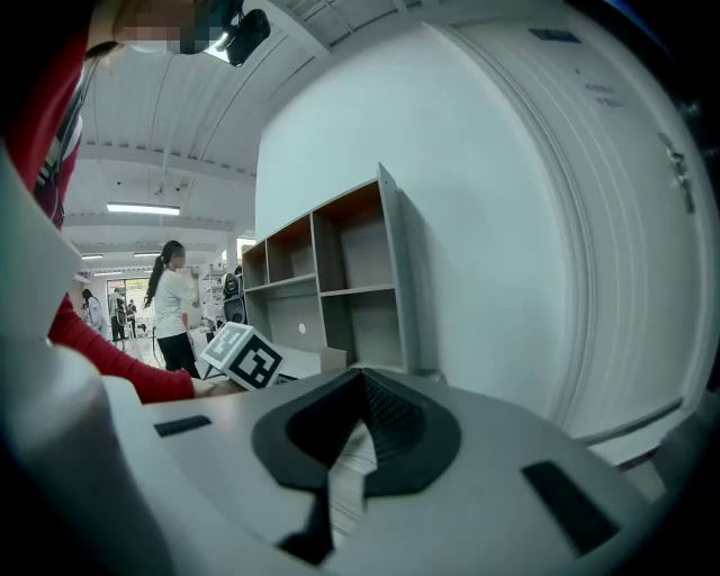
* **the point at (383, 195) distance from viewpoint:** 38 centimetres
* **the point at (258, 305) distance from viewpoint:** 84 centimetres
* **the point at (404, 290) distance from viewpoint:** 41 centimetres
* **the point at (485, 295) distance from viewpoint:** 40 centimetres
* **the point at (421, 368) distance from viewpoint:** 49 centimetres
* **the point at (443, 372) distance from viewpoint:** 46 centimetres
